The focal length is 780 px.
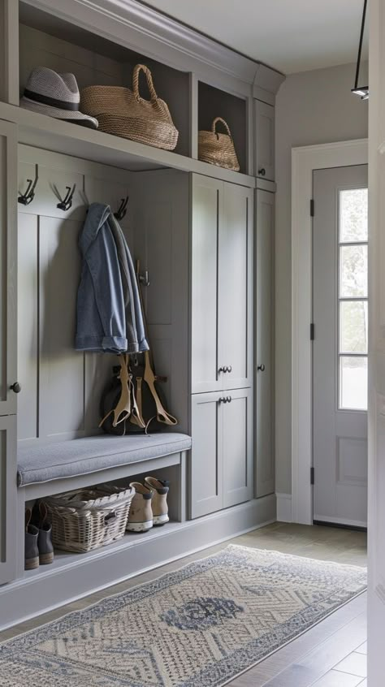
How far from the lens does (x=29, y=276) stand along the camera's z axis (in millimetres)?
3723

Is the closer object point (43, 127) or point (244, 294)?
point (43, 127)

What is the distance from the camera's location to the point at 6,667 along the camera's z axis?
108 inches

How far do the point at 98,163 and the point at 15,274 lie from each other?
47.1 inches

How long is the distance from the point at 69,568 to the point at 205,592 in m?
0.62

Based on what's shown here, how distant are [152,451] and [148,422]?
29 centimetres

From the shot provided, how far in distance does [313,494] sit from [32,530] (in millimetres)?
2082

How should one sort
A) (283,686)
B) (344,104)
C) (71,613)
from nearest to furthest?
(283,686) → (71,613) → (344,104)

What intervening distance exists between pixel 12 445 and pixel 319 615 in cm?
146

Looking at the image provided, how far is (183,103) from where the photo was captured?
14.0 feet

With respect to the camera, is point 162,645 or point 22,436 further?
point 22,436

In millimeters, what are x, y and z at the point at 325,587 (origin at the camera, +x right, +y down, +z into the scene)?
(617, 1133, 3637)

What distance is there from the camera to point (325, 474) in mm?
4809

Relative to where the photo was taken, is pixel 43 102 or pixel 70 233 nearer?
pixel 43 102

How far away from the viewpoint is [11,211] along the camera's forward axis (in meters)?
3.13

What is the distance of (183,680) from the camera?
2672 mm

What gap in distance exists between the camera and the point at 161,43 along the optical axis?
3.98m

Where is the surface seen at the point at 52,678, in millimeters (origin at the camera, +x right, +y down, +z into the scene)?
(-476, 1139, 2662)

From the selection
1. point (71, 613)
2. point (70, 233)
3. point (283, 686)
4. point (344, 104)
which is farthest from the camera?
point (344, 104)

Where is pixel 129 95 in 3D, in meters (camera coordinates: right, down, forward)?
(-0.31, -1.21, 3.81)

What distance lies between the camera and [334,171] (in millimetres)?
4750

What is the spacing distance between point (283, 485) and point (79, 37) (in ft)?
9.47

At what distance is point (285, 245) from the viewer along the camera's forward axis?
4.95 m
